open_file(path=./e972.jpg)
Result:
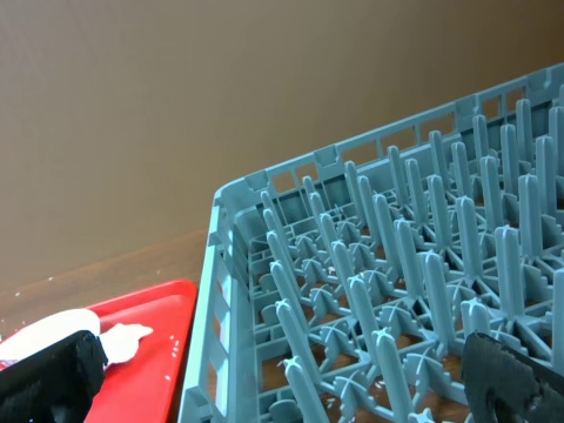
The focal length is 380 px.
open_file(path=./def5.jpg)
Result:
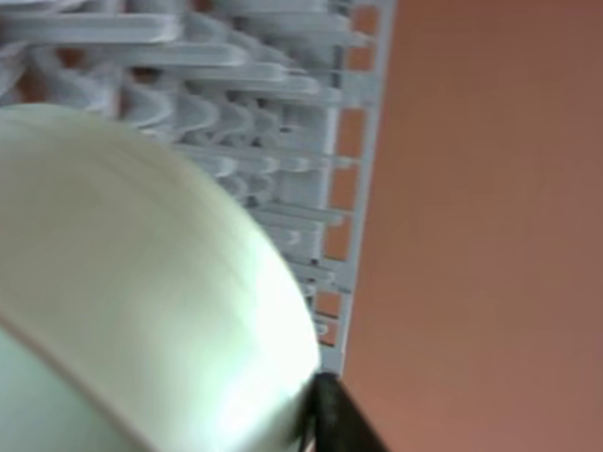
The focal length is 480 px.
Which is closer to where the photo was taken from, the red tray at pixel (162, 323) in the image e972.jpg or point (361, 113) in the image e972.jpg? The red tray at pixel (162, 323) in the image e972.jpg.
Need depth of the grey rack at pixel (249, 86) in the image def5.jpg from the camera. 37.2 centimetres.
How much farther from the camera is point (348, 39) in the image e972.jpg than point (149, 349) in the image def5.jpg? 46.3 centimetres.
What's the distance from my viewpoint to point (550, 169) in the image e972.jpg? 36.6 centimetres.
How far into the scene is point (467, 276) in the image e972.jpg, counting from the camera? 33.0 centimetres.
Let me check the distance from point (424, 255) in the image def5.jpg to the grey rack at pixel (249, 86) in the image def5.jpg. 28.6 centimetres.
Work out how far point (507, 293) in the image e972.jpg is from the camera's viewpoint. 27.3 centimetres.
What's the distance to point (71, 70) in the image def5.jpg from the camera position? 22.9 centimetres.
